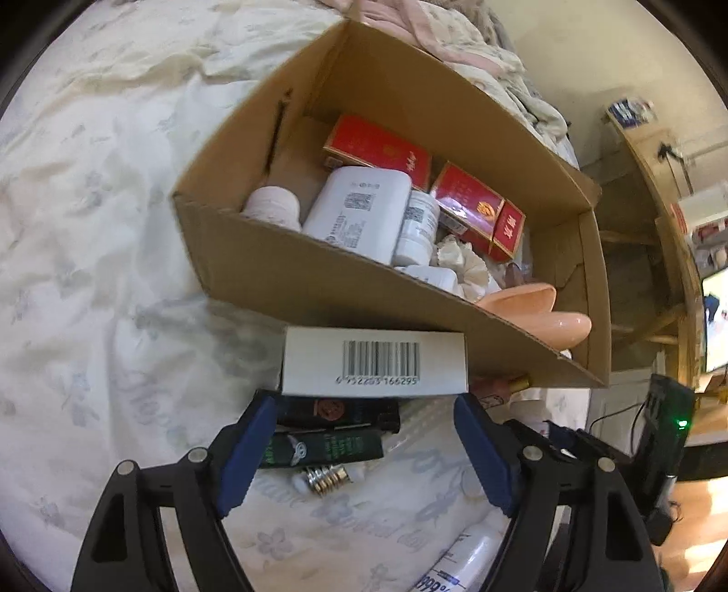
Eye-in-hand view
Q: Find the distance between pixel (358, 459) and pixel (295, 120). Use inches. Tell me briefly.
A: Around 8.4 inches, point to point.
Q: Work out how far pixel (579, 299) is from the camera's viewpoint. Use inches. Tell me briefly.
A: Estimated at 7.9 inches.
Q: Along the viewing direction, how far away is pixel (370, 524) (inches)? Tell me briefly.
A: 5.7 inches from the camera.
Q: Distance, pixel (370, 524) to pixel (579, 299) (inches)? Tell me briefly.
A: Around 9.8 inches, point to point.
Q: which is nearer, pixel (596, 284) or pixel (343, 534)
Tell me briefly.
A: pixel (343, 534)
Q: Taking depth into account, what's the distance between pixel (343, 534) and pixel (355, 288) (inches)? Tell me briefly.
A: About 6.0 inches, straight-line.
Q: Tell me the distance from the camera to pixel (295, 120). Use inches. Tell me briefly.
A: Roughly 6.2 inches.
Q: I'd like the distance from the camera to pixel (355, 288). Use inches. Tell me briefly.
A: Around 3.5 inches.
